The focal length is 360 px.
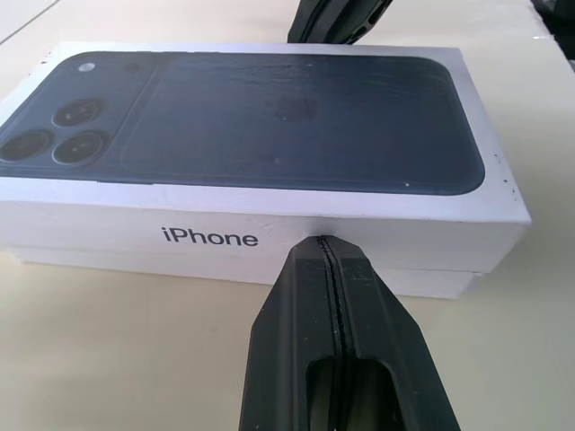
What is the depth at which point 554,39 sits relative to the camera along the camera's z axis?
27.1cm

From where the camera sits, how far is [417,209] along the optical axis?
0.304ft

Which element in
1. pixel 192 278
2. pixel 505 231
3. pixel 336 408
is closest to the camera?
pixel 336 408

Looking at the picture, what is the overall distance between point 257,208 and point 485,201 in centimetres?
6.1

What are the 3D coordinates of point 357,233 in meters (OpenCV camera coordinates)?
(0.019, 0.005, 0.098)

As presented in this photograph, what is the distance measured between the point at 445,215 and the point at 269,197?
0.046 metres

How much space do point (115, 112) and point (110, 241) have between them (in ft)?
0.152

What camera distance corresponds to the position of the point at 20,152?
0.115 meters

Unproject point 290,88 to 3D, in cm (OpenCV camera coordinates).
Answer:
(0.1, -4.7, 13.0)

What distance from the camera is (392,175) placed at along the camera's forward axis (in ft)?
0.328

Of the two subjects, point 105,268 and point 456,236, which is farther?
point 105,268

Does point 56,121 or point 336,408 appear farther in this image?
point 56,121

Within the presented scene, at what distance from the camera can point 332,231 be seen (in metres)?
0.097

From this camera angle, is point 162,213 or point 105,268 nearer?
point 162,213

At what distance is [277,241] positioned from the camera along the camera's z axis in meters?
0.105

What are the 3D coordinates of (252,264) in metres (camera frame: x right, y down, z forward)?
(-0.012, 0.016, 0.119)

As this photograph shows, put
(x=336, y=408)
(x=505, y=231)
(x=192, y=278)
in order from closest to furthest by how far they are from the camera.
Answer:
1. (x=336, y=408)
2. (x=505, y=231)
3. (x=192, y=278)

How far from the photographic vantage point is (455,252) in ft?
0.340

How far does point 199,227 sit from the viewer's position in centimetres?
10.2

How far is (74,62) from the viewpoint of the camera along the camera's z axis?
5.84 inches

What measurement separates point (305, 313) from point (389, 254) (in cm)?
5.2

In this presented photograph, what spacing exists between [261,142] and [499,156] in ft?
0.235

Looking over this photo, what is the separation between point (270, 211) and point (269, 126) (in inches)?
1.40
